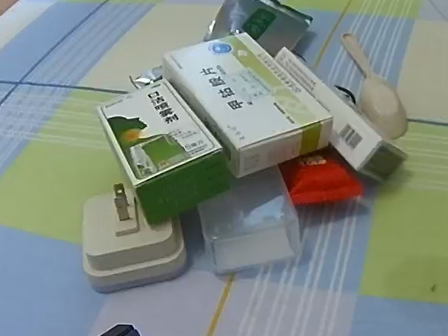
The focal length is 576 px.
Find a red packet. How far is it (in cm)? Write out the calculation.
Location: (322, 181)
Edge pixels: (287, 190), (351, 170)
Apparent size = √((351 - 287)² + (190 - 170)²) = 67 px
True size ≈ 4.0 cm
Depth = focal length · true size / apparent size = 576 · 4.0 / 67 = 34.4 cm
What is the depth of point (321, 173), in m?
0.34
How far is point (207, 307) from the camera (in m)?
0.30
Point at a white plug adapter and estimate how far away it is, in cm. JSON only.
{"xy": [134, 250], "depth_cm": 30.0}
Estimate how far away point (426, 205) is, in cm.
35.9
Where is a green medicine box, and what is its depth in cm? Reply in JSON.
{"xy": [165, 155], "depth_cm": 30.2}
